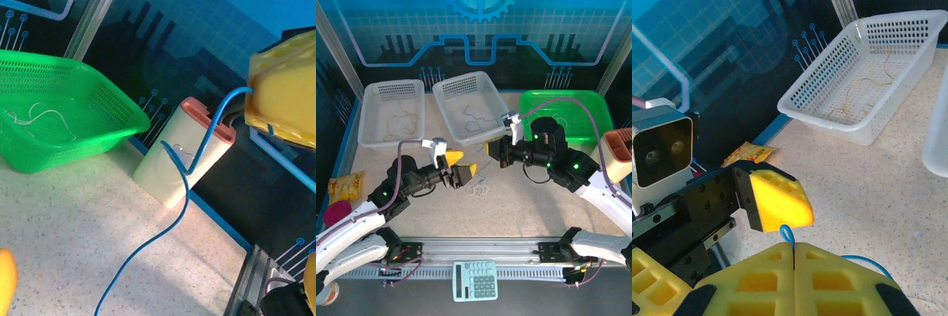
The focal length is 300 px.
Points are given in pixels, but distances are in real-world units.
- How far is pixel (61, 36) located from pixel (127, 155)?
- 0.386 metres.
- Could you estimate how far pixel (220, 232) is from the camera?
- 0.700 metres.
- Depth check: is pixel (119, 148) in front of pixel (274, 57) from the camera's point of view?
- No.
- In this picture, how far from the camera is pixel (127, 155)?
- 0.729 metres.
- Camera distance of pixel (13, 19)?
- 0.660 metres.
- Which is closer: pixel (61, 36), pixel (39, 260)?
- Pixel (39, 260).
